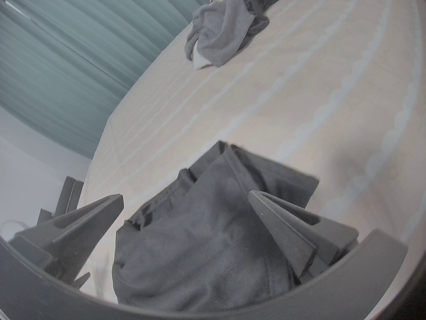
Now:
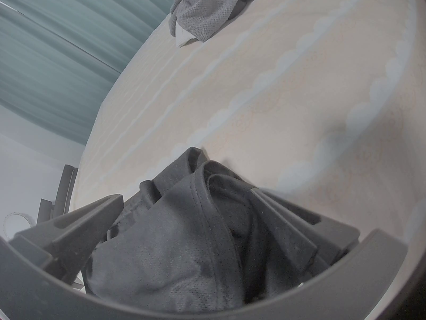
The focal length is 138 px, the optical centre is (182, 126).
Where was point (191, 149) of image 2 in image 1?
[220, 141]
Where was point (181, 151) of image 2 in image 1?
[211, 145]
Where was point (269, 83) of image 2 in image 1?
[267, 98]
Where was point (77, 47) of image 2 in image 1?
[87, 62]
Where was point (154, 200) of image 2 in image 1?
[192, 181]
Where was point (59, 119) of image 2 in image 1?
[64, 130]
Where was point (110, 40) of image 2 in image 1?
[119, 57]
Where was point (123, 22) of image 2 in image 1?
[132, 41]
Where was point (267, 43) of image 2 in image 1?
[266, 71]
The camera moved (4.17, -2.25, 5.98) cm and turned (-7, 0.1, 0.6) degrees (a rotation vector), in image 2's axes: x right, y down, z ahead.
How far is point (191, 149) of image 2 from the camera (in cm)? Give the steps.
Match in image 1: (220, 141)
Lens distortion: small
With the camera's turn undone = (220, 141) rotated by (7, -0.1, -0.6) degrees = (220, 124)
Parallax in x = 220 − 191 = 29 px
Pixels from centre = 220 − 182 = 38 px
Depth = (focal length × move right − pixels from centre × move ahead) ÷ parallax = (138 × 4.17 − 38 × 5.98) ÷ 29 = (575.46 − 227.24) ÷ 29 = 348.22 ÷ 29 = 12.0 cm
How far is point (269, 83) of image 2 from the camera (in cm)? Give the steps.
Match in image 1: (267, 98)
Lens distortion: too large to triangulate
Depth by eye ≈ 10.2 cm
